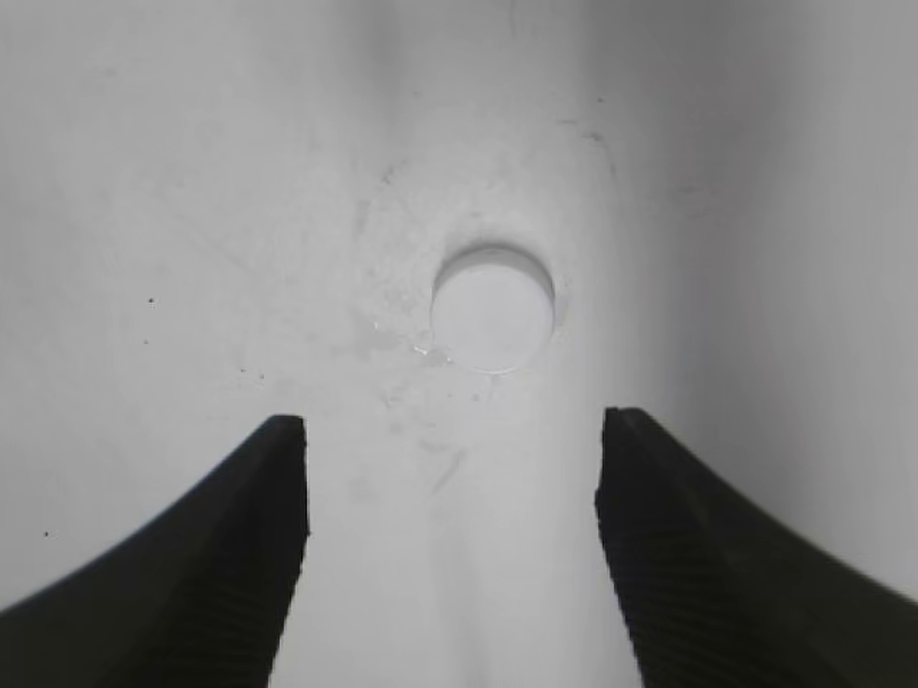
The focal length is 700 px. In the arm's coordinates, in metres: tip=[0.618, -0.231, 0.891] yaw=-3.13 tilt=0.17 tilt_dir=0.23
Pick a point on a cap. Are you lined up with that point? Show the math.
Cap: pixel (492, 310)
Going straight down, the gripper lands at: (505, 249)
Error right in the image: about -0.003 m
Error up in the image: about -0.020 m
Image right, in the arm's axes = (cos(yaw), sin(yaw)) = (cos(-3.13), sin(-3.13)) = (-1.000, -0.012)
Image up, in the arm's axes = (-sin(yaw), cos(yaw)) = (0.012, -1.000)
Move = error right * image right + error up * image up = -0.003 * (-1.000, -0.012) + (-0.020) * (0.012, -1.000) = (0.003, 0.020) m
New position = tip + move = (0.618, -0.231) + (0.003, 0.020) = (0.621, -0.211) m
Distance to move = sqrt(0.003^2 + 0.020^2) = 0.02022 m
Lined up (within 0.02 m)? 0.02022 >= 0.02, so no
